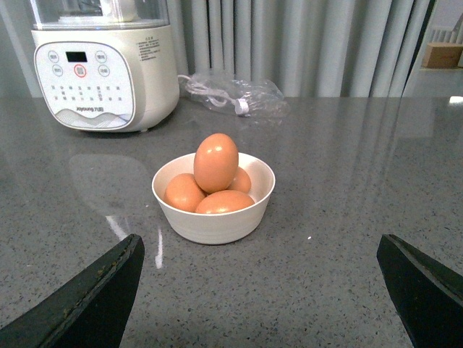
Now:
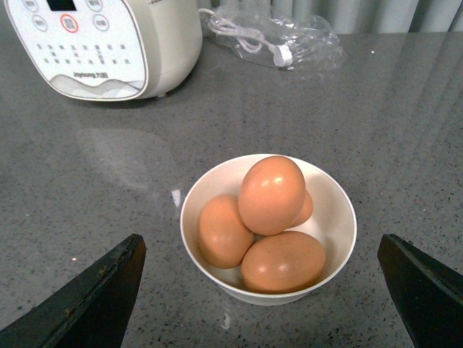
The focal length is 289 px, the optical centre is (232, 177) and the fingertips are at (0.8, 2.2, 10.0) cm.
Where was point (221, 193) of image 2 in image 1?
[183, 172]
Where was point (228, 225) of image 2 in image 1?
[186, 186]
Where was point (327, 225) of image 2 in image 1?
[261, 196]
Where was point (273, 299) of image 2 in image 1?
[214, 221]
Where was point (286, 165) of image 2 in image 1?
[224, 140]
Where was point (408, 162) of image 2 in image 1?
[328, 168]
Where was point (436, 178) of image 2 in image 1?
[347, 177]
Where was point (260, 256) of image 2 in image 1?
[207, 200]
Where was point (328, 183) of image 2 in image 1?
[260, 165]
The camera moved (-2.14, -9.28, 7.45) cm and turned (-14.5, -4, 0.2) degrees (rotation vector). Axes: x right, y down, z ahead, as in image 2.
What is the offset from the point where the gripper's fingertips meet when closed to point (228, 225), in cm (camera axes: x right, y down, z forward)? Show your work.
Same point in image 1: (186, 186)
Lens distortion: small
With the camera's turn undone = (186, 186) rotated by (14.5, 4, -0.2) degrees = (206, 112)
Shift in y = 112 - 225 = -113 px
Pixels from centre = 112 - 177 = -65 px
Depth = (focal length × move down - pixels from centre × move ahead) / shift = (289 × (-9.28) - (-65) × 7.45) / (-113) = (-2681.92 - (-484.25)) / (-113) = -2197.67 / (-113) = 19.4 cm
Right of the camera = (x - centre x) × depth / focal length = (228 - 232) × 19.4 / 289 = -0.3 cm
Down from the camera = (y - centre y) × depth / focal length = (225 - 177) × 19.4 / 289 = 3.2 cm
From the fingertips = (right, down, depth) - fingertips = (-0.3, 3.2, 19.4) - (0.8, 2.2, 10.0) = (-1.1, 1.0, 9.4) cm
Between the fingers? no
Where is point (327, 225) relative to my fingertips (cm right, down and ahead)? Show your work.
Same point in image 1: (261, 196)
Lens distortion: small
With the camera's turn undone = (261, 196) rotated by (14.5, 4, -0.2) degrees = (282, 122)
Shift in y = 122 - 225 = -103 px
Pixels from centre = 122 - 177 = -55 px
Depth = (focal length × move down - pixels from centre × move ahead) / shift = (289 × (-9.28) - (-55) × 7.45) / (-103) = (-2681.92 - (-409.75)) / (-103) = -2272.17 / (-103) = 22.1 cm
Right of the camera = (x - centre x) × depth / focal length = (327 - 232) × 22.1 / 289 = 7.3 cm
Down from the camera = (y - centre y) × depth / focal length = (225 - 177) × 22.1 / 289 = 3.7 cm
From the fingertips = (right, down, depth) - fingertips = (7.3, 3.7, 22.1) - (0.8, 2.2, 10.0) = (6.5, 1.5, 12.1) cm
Between the fingers? no
